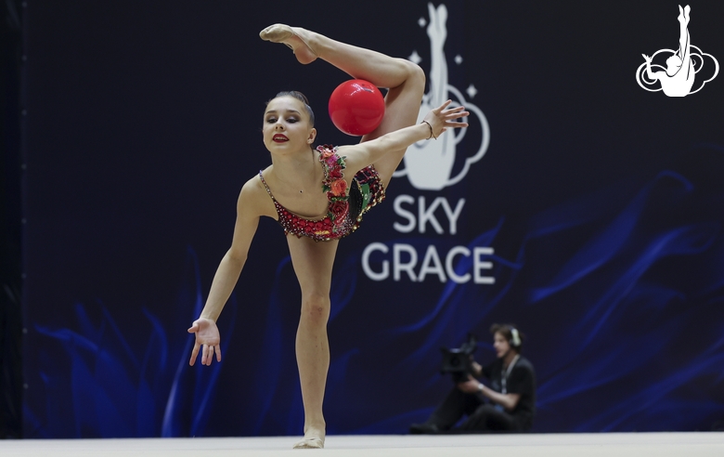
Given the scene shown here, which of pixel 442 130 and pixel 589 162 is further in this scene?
pixel 589 162

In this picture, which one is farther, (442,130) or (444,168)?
(444,168)

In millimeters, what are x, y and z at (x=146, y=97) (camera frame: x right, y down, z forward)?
(-1524, -928, 12883)

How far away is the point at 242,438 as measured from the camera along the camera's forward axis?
38.9ft

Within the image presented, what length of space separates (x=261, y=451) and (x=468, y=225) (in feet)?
22.2

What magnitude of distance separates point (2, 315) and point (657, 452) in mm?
7431

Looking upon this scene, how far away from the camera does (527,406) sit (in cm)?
1262

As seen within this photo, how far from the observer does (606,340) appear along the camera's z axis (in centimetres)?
1384

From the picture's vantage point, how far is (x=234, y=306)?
12.8 metres

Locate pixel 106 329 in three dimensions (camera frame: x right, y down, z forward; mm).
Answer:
(-1761, 694, 12562)

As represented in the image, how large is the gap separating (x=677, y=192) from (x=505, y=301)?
1.73 metres

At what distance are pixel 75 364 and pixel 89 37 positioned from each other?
2282 mm

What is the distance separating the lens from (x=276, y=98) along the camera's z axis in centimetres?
700

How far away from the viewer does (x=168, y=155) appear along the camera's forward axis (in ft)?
42.3

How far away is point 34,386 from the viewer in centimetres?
1234

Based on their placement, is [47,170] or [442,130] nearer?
[442,130]

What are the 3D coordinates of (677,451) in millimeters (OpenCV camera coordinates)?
(981, 695, 5676)

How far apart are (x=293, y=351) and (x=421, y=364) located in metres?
0.98

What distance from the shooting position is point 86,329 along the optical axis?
12516 millimetres

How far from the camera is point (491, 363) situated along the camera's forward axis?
1304 centimetres

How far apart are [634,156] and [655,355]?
1.54 metres
